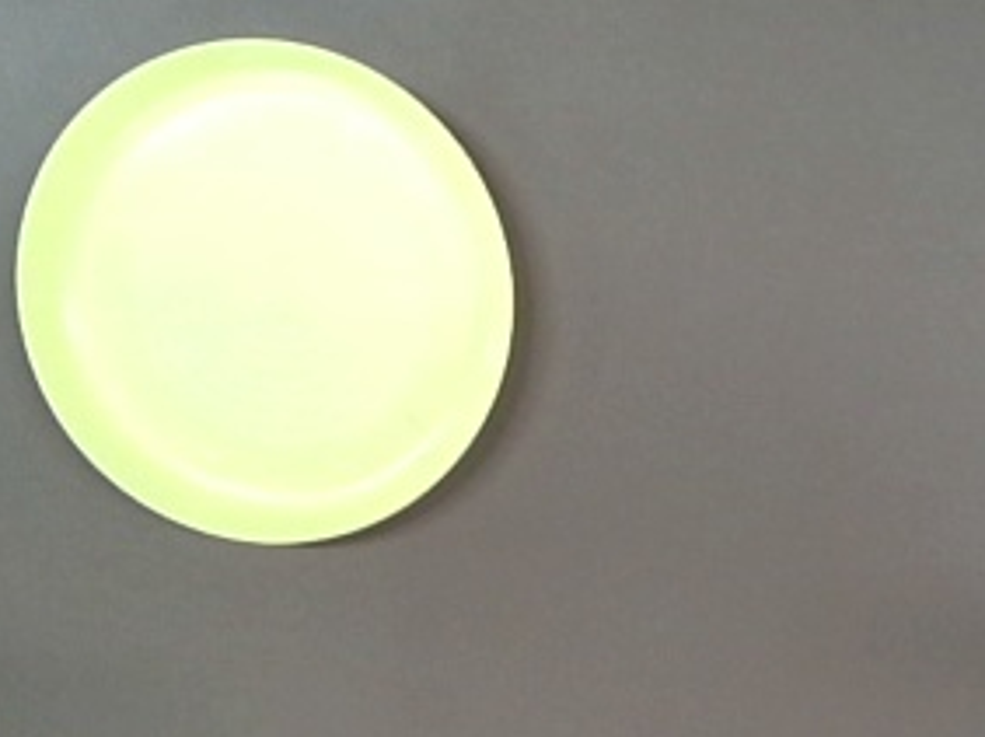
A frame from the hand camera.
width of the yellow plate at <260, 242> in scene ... 18.5 cm
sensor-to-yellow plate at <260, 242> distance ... 50.9 cm
